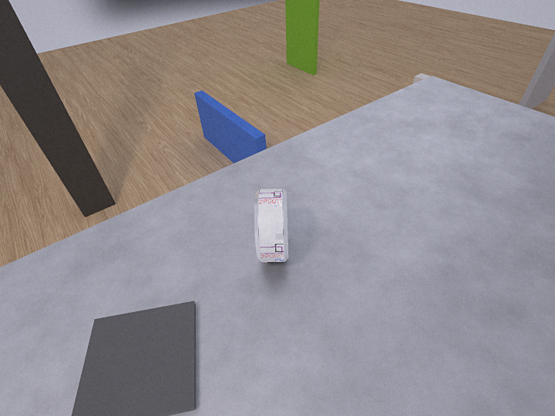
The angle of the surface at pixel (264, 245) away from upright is 16°.
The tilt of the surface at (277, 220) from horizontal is 37°.
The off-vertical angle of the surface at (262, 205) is 77°.
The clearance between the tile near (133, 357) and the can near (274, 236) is 8 centimetres.
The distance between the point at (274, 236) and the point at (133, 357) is 18 centimetres.
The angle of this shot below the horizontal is 44°.
